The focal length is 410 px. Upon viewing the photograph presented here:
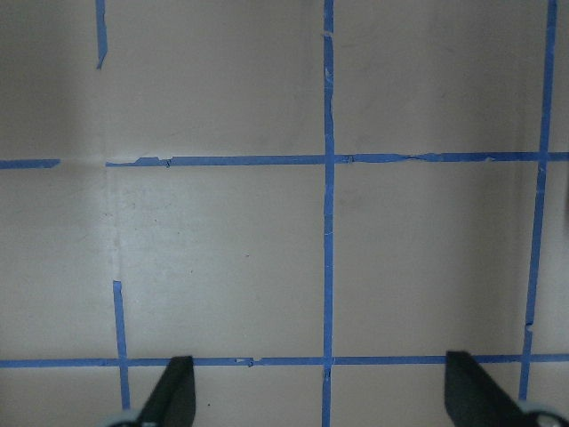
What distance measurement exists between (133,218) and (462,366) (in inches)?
16.18

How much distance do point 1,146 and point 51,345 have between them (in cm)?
23.9

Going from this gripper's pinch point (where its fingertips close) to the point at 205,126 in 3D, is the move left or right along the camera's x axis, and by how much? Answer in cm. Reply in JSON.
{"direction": "left", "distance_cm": 10.3}

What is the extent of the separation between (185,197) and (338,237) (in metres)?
0.18

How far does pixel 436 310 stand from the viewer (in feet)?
1.58

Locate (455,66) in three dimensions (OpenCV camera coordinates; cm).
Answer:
(17.9, -15.6, 44.2)

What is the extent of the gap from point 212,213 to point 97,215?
132 millimetres

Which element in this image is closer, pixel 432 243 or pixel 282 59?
pixel 282 59

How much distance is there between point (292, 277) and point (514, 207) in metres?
0.26

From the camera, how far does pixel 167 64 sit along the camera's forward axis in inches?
17.43

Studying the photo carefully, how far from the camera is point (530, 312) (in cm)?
48.3

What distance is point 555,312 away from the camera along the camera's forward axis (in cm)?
48.3

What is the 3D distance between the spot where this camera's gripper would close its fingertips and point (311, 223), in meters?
0.31

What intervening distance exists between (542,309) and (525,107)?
0.772ft

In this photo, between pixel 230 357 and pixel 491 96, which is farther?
pixel 230 357

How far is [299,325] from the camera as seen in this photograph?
48.7 cm

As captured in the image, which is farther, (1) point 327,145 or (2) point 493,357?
(2) point 493,357

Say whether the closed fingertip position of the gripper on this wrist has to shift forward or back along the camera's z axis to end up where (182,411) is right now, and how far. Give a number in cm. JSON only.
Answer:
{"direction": "back", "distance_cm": 3.2}

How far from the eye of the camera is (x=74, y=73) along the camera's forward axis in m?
0.44

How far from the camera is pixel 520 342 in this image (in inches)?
19.25

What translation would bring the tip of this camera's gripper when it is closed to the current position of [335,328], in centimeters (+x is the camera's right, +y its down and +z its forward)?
(4.4, 8.0, 32.7)

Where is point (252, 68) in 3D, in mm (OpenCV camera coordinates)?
(-40, -154, 443)

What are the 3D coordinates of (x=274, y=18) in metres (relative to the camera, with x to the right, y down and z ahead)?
(-0.016, -0.204, 0.435)

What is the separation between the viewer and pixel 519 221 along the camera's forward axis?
18.38 inches

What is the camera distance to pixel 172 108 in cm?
45.0
